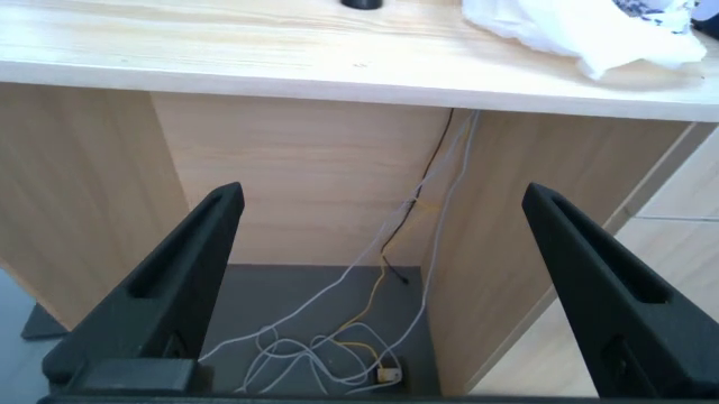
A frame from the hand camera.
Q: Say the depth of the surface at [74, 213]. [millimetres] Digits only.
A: 575
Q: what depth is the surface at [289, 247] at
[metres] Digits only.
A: 1.188
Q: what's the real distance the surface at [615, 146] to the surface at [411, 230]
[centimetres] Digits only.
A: 70.9
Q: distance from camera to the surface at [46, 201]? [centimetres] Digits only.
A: 52.6
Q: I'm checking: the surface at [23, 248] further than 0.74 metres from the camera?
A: no
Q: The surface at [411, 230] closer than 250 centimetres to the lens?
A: yes
